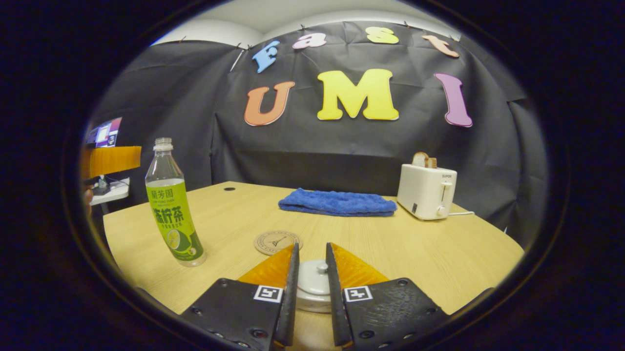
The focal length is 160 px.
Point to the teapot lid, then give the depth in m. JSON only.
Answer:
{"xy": [313, 282], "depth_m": 0.087}

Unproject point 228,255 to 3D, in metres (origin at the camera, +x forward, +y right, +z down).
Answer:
(0.209, -0.147, 0.151)

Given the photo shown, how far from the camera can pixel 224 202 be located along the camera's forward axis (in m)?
0.491

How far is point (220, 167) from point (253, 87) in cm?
62.0

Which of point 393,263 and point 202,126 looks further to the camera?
point 202,126

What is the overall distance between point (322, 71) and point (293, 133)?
1.356 feet

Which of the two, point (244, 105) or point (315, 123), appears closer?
point (315, 123)

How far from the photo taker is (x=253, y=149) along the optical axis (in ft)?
2.505

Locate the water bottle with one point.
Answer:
[172, 209]

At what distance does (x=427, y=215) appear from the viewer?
0.337 metres

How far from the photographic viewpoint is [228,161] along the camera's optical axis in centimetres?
83.6

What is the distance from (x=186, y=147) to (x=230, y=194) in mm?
524

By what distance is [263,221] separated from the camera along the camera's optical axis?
0.371m

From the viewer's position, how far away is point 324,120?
2.086ft

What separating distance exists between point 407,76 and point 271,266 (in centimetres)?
83.8

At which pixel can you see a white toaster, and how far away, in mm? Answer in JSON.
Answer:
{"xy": [427, 191], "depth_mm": 334}

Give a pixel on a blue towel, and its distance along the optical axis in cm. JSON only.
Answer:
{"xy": [338, 203], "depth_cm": 47.4}

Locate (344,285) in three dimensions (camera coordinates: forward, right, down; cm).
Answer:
(7.3, 1.9, 7.5)

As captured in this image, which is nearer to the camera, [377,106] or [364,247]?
[364,247]

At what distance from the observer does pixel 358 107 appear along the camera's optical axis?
57.9 cm

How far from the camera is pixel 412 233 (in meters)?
0.289

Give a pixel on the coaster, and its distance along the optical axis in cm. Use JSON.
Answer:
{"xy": [277, 242], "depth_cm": 27.2}
